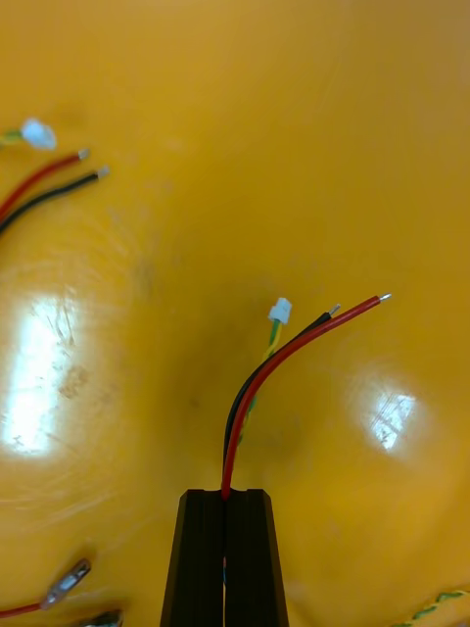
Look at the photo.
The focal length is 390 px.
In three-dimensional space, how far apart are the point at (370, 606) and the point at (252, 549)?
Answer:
About 3.7 inches apart.
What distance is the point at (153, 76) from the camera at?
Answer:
Somewhere near 3.2 inches.
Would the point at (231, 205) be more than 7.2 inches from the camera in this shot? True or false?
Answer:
false
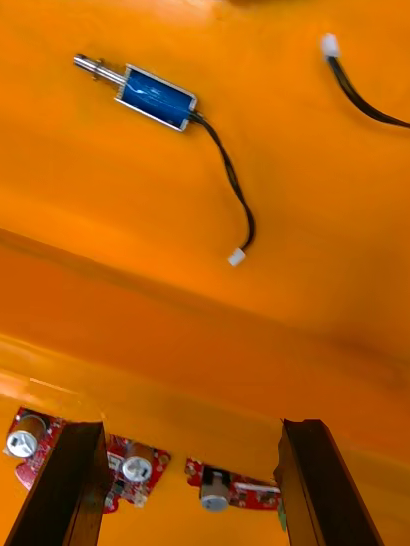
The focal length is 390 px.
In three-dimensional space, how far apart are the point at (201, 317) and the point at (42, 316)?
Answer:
About 2.8 inches apart.
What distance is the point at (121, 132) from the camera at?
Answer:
Somewhere near 6.6 inches.
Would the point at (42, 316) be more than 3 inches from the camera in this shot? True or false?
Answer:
true
